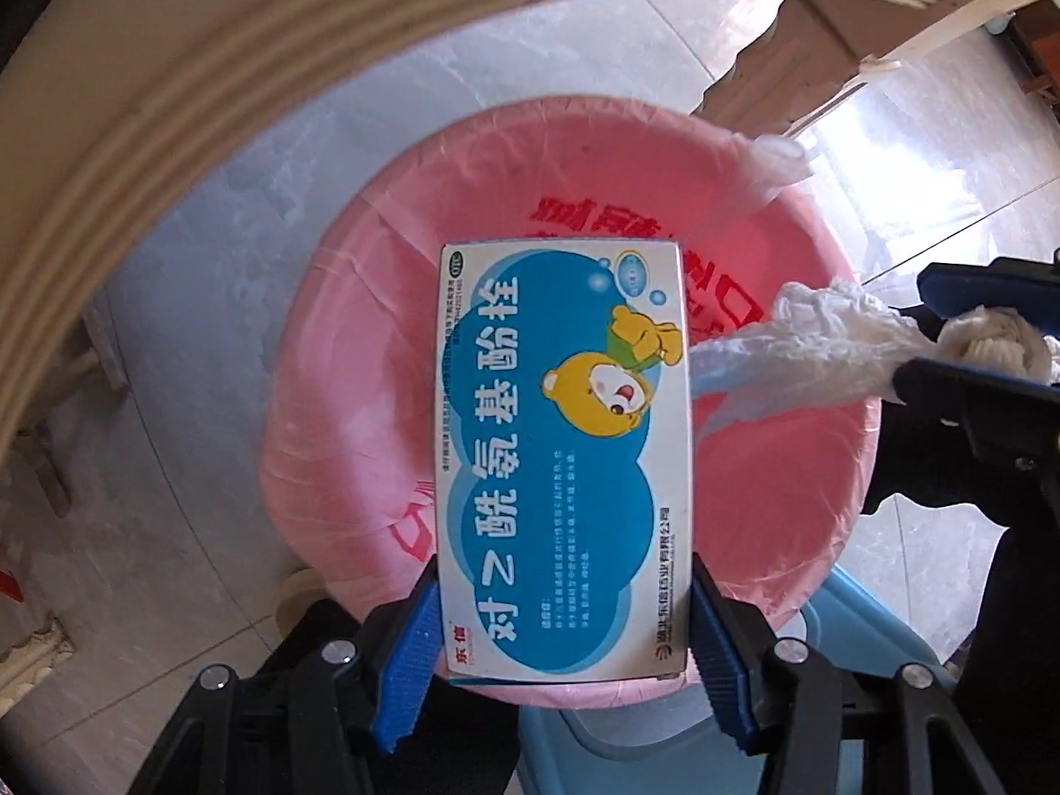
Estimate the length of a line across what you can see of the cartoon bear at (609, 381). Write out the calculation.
True size ≈ 3.3 cm
Opposite edges: (569, 421), (671, 323)
Size in the image = √((671 - 569)² + (421 - 323)²) = 141 px
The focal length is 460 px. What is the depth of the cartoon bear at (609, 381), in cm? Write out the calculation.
Distance from the camera = focal length · true size / size in the image = 460 · 3.3 / 141 = 10.8 cm
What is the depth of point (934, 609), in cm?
61.6
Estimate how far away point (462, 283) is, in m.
0.103
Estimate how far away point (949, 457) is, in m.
0.210
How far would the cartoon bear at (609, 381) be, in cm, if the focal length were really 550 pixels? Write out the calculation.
Distance from the camera = focal length · true size / size in the image = 550 · 3.3 / 141 = 12.9 cm
